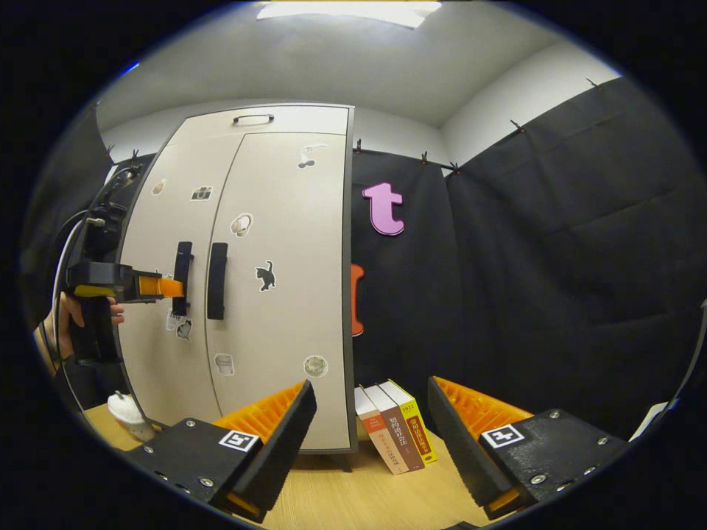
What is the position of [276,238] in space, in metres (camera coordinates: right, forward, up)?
(-0.139, 0.407, 0.054)

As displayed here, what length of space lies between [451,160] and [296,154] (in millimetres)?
1722

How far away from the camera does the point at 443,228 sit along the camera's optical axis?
39.53 inches

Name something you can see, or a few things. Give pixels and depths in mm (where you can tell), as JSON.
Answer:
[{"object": "ceiling light panel", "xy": [345, 11]}, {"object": "shoe cabinet", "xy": [264, 280], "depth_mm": 387}, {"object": "light wooden table", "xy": [352, 500]}]

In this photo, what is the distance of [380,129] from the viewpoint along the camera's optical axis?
1652mm

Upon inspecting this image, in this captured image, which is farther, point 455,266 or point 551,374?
point 455,266

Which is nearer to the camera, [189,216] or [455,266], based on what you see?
[189,216]

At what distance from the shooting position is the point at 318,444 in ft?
1.081

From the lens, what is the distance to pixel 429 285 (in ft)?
3.063

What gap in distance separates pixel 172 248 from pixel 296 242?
260 millimetres

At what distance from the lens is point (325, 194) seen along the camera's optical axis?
446 millimetres

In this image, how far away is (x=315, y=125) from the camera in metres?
0.499

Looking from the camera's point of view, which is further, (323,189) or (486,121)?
(486,121)

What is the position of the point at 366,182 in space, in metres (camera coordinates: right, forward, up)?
(0.056, 1.033, 0.434)

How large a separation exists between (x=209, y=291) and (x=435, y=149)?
205.7cm

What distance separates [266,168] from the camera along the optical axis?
1.434 feet

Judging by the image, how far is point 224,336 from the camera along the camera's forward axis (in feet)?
1.149

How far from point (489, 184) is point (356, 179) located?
606 mm
